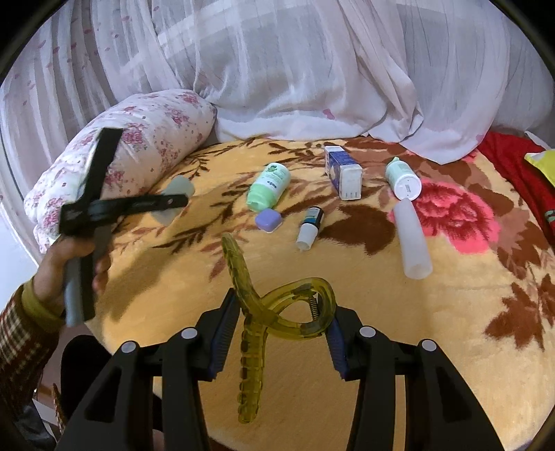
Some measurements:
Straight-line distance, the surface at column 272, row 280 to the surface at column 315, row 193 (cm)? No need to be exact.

Approximately 17 centimetres

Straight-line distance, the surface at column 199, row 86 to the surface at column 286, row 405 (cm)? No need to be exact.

Approximately 84 centimetres

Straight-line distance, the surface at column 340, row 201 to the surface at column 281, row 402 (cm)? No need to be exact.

Approximately 28 centimetres

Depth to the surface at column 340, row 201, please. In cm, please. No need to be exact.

Approximately 31 centimetres

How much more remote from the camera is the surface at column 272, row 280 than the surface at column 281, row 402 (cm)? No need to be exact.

Approximately 12 centimetres

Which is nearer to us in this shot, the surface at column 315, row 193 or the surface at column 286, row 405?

The surface at column 286, row 405

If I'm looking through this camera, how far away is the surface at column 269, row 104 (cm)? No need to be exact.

Approximately 54 centimetres

